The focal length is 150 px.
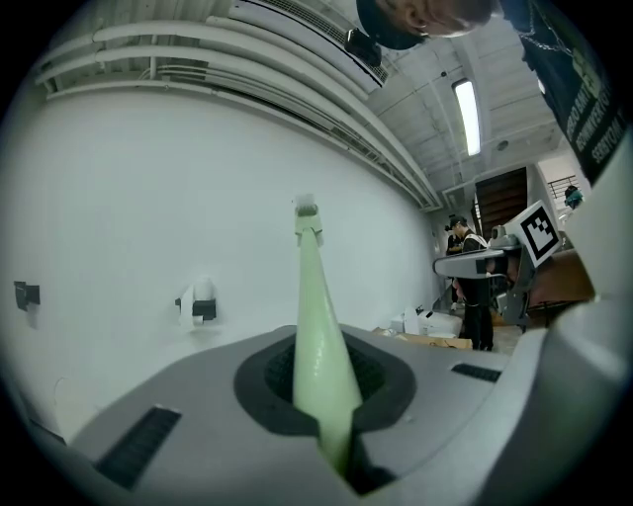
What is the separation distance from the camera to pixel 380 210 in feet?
5.55

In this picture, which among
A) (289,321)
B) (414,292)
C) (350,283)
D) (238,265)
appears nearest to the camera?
(238,265)

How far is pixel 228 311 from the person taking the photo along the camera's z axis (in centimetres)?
61.2

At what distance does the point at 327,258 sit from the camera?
3.374 feet

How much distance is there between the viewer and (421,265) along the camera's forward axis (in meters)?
2.40

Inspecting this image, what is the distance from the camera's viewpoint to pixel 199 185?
23.89 inches

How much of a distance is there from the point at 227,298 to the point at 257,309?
156 mm

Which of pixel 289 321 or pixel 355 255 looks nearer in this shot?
pixel 289 321

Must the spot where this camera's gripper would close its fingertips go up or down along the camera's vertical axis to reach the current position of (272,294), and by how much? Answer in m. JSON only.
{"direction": "down", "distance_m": 0.168}

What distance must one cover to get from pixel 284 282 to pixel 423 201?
11.550 ft

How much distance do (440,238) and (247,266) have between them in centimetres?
491.6

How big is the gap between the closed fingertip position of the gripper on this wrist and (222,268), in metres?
0.70

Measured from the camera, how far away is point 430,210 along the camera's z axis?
3057mm

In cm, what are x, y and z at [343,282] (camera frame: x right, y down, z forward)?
(18.5, 22.1, 108.0)

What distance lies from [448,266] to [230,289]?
77.7cm

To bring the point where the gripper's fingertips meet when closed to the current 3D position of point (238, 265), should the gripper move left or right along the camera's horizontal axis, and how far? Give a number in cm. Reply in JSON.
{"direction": "left", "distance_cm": 40.1}

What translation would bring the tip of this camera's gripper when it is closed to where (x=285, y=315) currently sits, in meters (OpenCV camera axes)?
(-0.191, 0.296, 0.663)

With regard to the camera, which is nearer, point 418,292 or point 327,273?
point 327,273

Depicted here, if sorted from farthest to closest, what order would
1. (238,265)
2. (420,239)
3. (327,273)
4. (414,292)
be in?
1. (420,239)
2. (414,292)
3. (327,273)
4. (238,265)

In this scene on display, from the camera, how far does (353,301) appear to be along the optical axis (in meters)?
1.11

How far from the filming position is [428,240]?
3137mm

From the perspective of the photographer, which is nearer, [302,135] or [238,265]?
[238,265]

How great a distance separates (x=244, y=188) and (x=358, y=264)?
100.4 cm

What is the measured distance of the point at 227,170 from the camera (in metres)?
0.71

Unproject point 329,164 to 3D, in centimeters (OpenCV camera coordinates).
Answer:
(10.5, -82.2, 126.9)

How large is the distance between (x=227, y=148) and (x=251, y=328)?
104.0cm

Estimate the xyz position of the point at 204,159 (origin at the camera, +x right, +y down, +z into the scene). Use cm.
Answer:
(-63.7, -51.9, 62.8)
